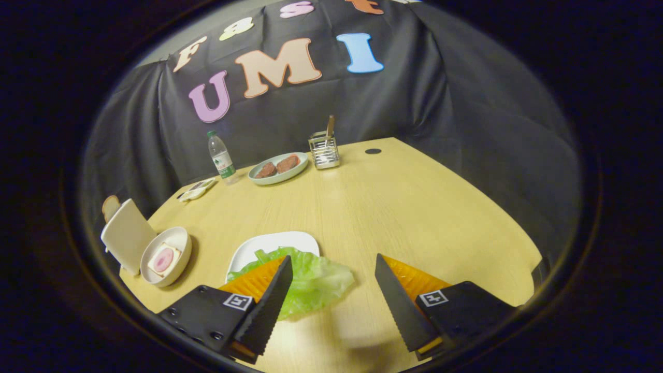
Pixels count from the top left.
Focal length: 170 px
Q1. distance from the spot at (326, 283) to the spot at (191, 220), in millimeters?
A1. Around 500 mm.

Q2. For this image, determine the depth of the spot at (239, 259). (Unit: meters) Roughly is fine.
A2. Around 0.23 m.

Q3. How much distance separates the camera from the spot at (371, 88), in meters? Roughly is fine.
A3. Around 0.65 m.

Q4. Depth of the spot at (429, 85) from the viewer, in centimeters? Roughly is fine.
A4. Around 56 cm.

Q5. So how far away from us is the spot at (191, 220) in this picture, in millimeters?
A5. Around 389 mm.

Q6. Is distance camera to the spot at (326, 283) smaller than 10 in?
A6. Yes.

